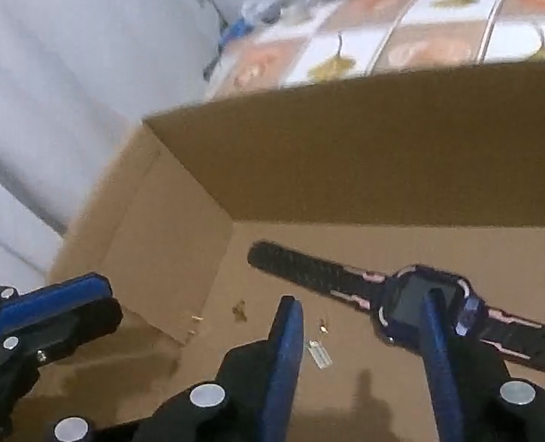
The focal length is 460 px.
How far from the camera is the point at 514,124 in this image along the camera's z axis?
0.169 m

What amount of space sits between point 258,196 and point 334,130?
9.4cm

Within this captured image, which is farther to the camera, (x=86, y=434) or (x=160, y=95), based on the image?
(x=160, y=95)

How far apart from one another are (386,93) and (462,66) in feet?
0.121

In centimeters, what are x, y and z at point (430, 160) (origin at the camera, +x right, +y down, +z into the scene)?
(7.4, -2.8, 20.9)

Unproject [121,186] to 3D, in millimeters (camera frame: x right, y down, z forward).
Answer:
(-89, -19, 262)

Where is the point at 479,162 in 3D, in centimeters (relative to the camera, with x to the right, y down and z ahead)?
(9.5, -2.7, 19.6)

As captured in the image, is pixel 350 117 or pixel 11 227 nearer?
pixel 350 117

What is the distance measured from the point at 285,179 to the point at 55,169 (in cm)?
115.9

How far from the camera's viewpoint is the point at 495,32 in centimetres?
31.8

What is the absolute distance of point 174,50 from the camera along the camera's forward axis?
4.890 feet

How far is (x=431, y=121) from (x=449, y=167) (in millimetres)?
30

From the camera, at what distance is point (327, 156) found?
239 mm

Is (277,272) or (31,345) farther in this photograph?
(277,272)

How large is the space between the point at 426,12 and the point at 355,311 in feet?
0.969

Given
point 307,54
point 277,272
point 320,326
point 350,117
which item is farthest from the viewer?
point 307,54

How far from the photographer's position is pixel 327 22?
460 mm

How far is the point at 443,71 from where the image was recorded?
165mm

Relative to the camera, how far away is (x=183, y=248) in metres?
0.301

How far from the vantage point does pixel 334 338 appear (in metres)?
0.248

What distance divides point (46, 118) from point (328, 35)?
3.387ft

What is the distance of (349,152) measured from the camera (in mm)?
229

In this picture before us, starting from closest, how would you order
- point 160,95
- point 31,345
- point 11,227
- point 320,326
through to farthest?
point 31,345 → point 320,326 → point 11,227 → point 160,95
